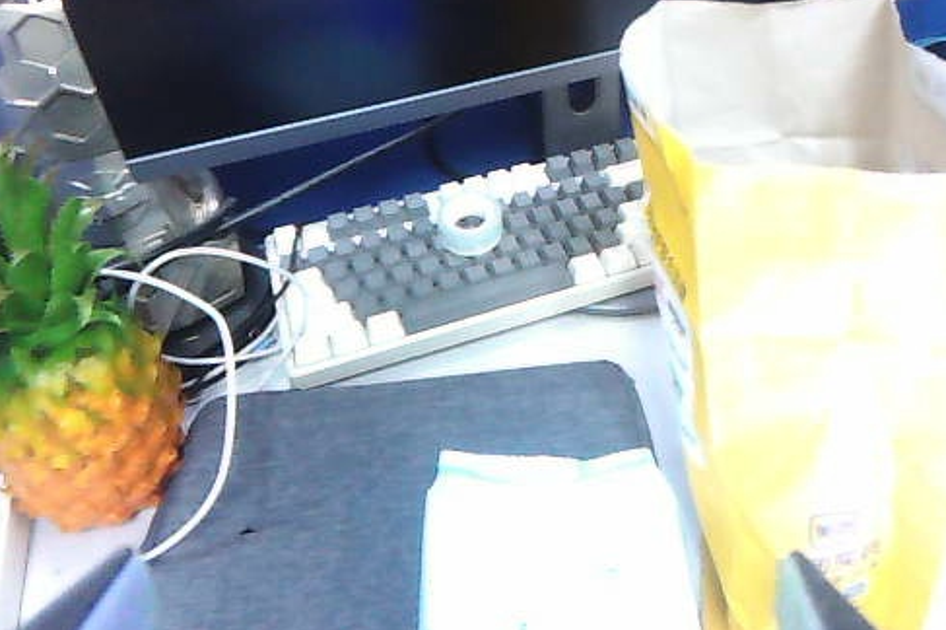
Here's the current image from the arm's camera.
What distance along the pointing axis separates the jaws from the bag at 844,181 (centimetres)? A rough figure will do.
approximately 17 centimetres
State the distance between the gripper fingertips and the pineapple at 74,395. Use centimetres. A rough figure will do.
approximately 43 centimetres
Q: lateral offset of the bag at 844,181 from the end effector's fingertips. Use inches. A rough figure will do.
4 inches right
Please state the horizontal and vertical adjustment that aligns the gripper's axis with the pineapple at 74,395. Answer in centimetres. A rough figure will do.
23 centimetres left / 22 centimetres down
